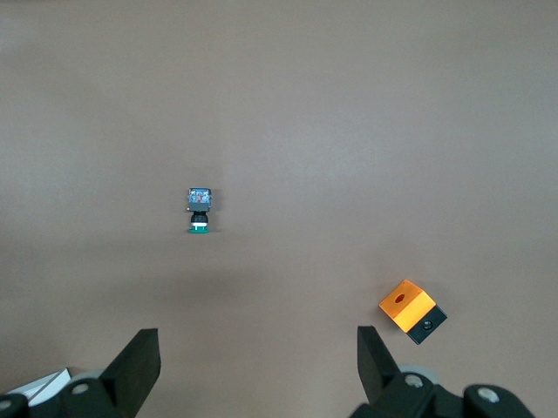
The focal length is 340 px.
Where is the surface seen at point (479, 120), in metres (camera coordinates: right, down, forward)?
(0.365, -0.165, 0.613)

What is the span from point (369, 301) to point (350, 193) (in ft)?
0.68

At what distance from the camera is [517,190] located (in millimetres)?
625

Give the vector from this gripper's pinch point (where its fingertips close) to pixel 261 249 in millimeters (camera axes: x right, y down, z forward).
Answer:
(-25, 12, 452)

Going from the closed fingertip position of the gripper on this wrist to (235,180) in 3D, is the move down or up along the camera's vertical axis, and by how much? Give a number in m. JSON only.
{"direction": "up", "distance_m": 0.113}

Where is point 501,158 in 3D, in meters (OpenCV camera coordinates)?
(0.409, -0.097, 0.620)

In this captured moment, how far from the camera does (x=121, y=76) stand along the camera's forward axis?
0.58m

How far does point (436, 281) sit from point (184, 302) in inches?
18.55

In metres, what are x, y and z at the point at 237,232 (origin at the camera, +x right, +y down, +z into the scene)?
(-0.079, 0.041, 0.612)

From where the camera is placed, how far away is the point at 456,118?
0.61m

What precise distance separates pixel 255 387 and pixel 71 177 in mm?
511

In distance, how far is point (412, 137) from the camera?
24.05 inches

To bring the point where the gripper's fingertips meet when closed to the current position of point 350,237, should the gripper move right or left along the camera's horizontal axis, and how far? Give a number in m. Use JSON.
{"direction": "right", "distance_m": 0.137}

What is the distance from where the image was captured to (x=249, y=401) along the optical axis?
2.085ft

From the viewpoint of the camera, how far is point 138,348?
13.9 cm

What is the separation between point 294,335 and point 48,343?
0.45 metres

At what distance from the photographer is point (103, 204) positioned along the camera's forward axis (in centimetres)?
59.8

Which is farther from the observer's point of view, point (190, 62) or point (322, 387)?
point (322, 387)

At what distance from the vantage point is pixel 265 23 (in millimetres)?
585

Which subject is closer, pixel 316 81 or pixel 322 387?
pixel 316 81

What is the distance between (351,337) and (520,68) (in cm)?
58.5

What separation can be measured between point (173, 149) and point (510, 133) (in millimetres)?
616

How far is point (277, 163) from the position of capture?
60.5 cm

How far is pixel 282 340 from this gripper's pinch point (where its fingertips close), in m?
0.50
